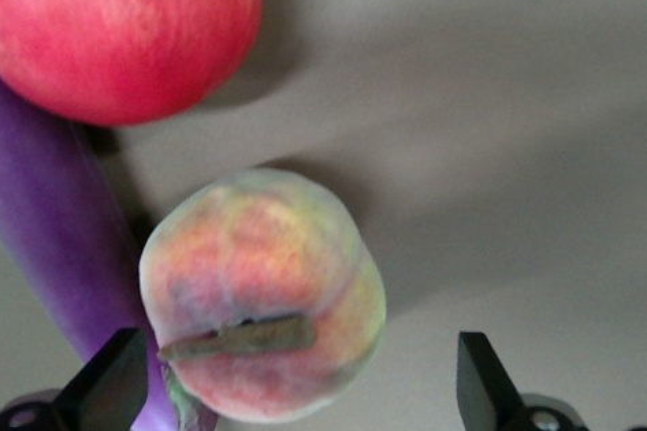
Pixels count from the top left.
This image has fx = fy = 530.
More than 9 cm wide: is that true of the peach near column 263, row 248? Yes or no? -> no
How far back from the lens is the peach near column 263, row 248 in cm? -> 14.2 cm
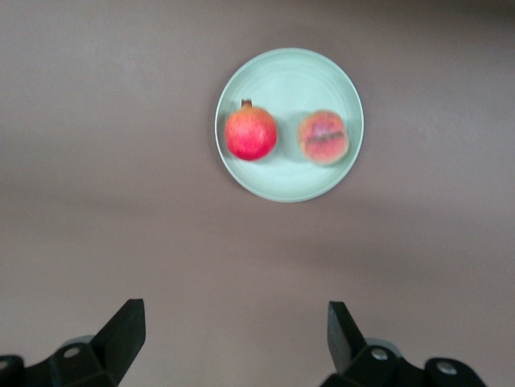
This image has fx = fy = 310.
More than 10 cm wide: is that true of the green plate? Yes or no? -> yes
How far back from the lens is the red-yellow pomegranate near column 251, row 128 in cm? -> 41.9 cm
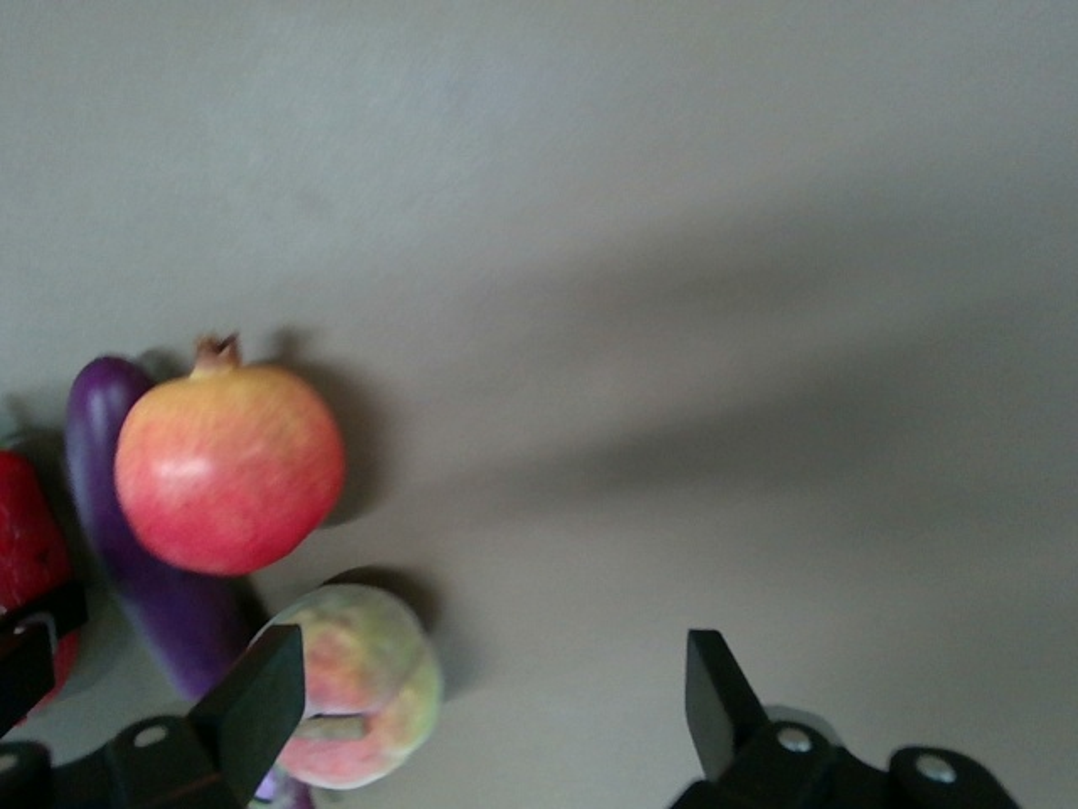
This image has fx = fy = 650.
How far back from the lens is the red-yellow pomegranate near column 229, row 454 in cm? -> 20.4 cm
